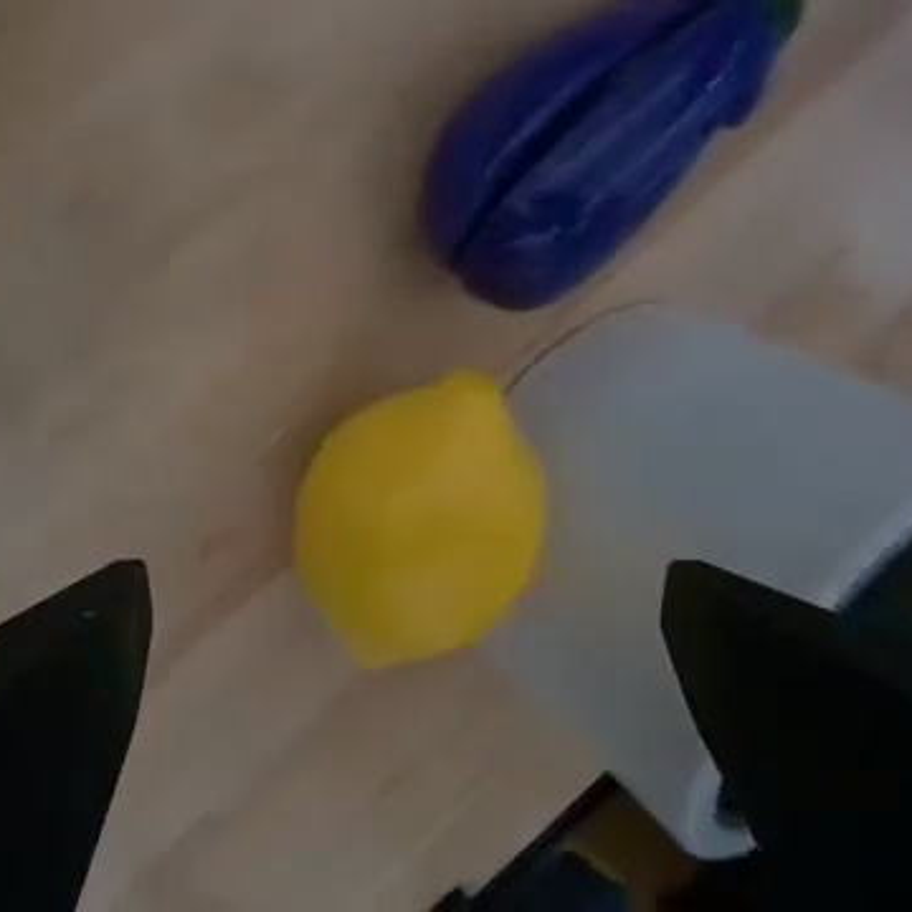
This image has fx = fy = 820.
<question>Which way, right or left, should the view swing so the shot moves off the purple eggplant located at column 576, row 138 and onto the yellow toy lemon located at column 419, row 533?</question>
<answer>left</answer>
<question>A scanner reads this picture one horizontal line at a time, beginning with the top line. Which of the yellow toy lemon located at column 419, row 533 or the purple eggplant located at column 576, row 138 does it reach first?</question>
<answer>the purple eggplant</answer>
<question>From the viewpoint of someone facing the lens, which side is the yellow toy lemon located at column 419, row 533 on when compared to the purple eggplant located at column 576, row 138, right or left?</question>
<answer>right</answer>
